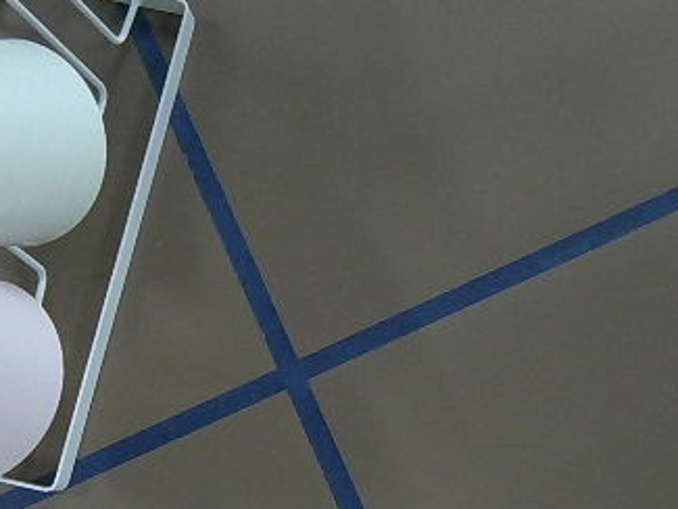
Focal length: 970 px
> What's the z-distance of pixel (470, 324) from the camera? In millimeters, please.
417 millimetres.
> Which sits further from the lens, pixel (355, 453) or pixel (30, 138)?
Pixel (355, 453).
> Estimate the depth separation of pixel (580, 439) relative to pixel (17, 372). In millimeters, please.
85 millimetres.
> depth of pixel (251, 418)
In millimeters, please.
415 millimetres.
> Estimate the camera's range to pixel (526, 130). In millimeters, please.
435 millimetres.
